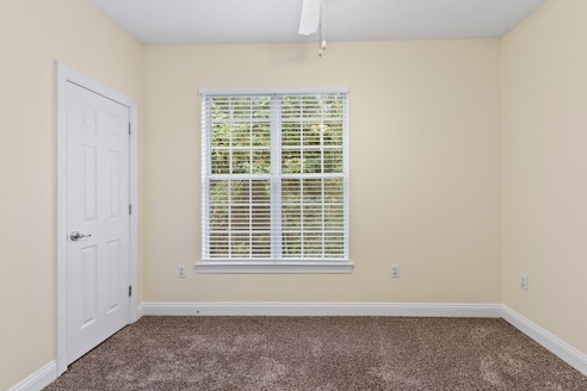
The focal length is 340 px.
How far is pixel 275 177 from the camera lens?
3307 mm

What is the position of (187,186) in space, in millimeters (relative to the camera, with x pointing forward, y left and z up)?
(3361, 1013, 89)

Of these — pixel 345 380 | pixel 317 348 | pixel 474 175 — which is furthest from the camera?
pixel 474 175

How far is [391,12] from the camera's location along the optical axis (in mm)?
2624

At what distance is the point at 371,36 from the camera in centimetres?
305

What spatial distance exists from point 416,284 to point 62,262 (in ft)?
9.35

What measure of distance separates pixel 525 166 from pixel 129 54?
11.8 feet

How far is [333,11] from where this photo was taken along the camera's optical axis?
263cm

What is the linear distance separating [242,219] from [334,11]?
2.00m

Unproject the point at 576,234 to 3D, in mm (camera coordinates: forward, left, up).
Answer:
(2176, -1922, -262)

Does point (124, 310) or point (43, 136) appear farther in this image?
point (124, 310)

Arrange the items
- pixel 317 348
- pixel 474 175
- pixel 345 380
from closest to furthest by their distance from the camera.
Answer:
1. pixel 345 380
2. pixel 317 348
3. pixel 474 175

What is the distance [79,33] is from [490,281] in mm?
3965

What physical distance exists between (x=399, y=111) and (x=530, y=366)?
2262mm

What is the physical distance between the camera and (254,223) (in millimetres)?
3334

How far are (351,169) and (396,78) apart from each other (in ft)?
3.19

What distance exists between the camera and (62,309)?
2.35 metres

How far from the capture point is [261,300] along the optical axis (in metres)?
3.30

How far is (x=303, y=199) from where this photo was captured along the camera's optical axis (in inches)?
130

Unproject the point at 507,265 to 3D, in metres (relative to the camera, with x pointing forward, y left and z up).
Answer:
(2.99, -1.97, -0.64)

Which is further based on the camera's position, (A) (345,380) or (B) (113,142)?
(B) (113,142)

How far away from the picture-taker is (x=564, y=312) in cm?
229

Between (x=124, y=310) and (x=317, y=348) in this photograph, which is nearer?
(x=317, y=348)
